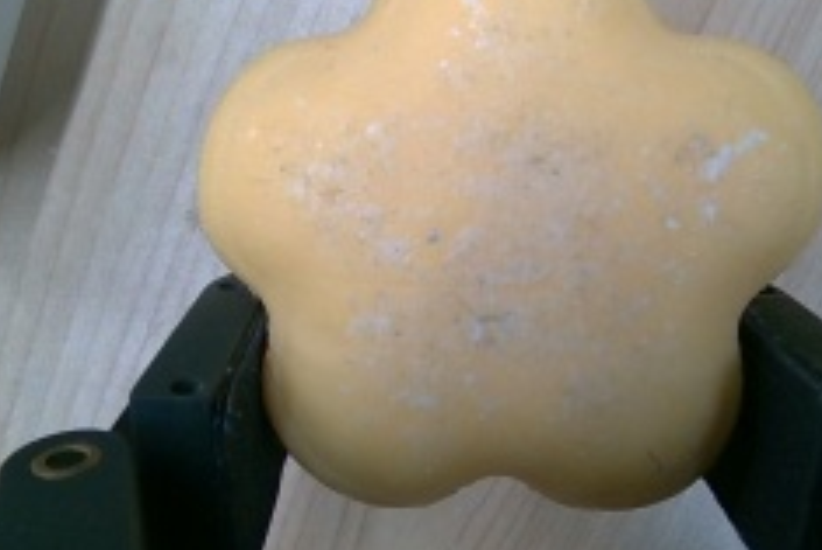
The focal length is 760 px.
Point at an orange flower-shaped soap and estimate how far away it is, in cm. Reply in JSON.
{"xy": [515, 187], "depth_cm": 6.4}
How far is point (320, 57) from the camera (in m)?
0.067
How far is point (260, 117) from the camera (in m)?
0.066
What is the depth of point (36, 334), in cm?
14.4
